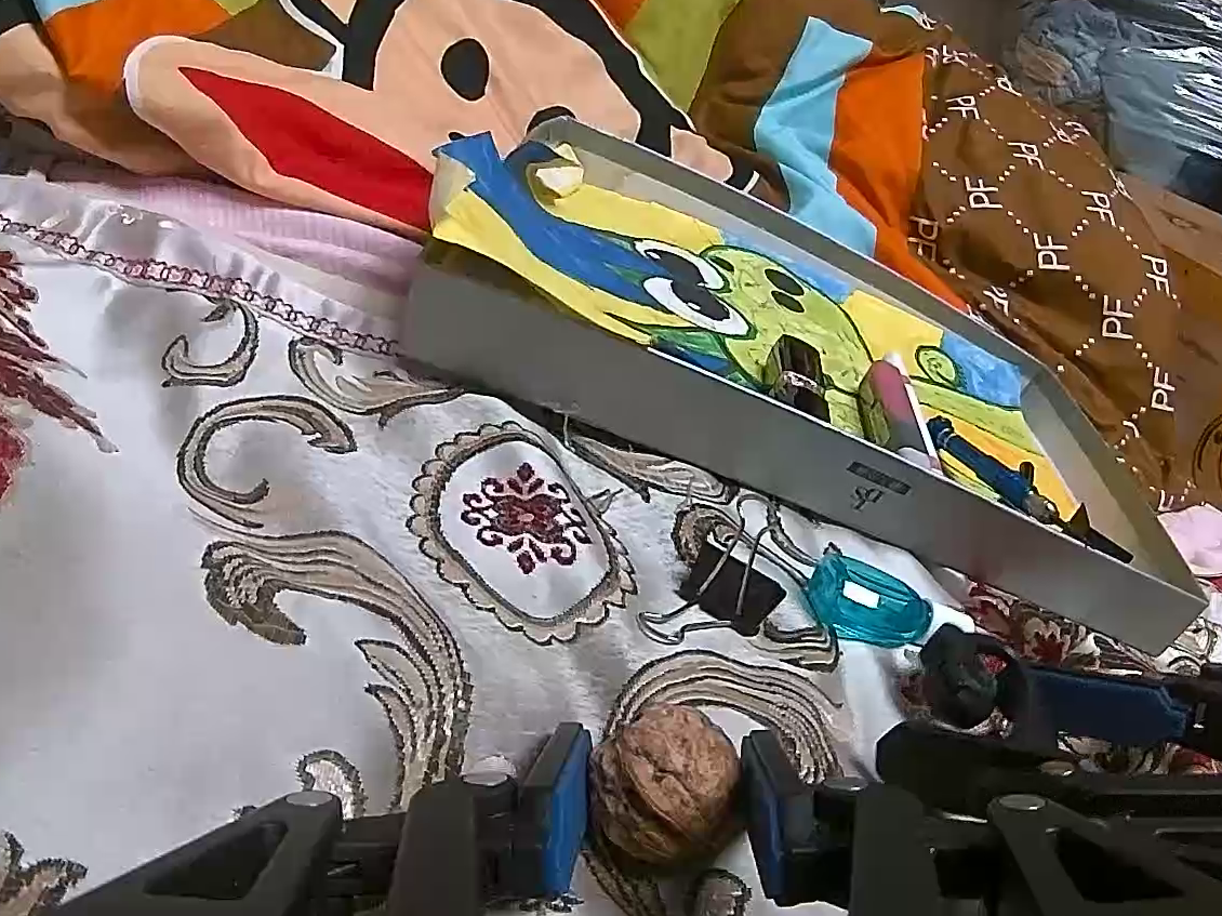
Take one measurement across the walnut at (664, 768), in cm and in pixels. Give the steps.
Physical size ~ 2.9 cm
Opposite edges: (664, 705), (664, 865)
Apparent size = 865 - 705 = 160 px
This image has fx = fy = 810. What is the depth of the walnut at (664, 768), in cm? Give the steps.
Distance = focal length * physical size / apparent size = 810 * 2.9 / 160 = 14.7 cm
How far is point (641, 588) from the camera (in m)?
0.21
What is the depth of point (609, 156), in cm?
43.4
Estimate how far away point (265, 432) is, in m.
0.20
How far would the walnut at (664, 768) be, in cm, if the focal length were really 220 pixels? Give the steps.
Distance = focal length * physical size / apparent size = 220 * 2.9 / 160 = 4.0 cm
